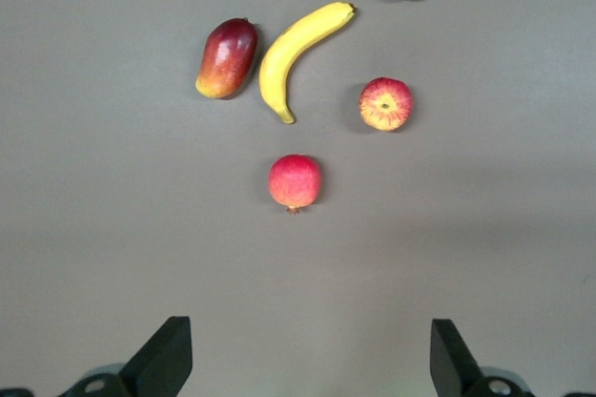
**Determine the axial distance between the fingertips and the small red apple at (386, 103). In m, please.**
Approximately 0.401 meters

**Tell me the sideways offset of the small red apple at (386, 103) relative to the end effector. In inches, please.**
3.0 inches to the right

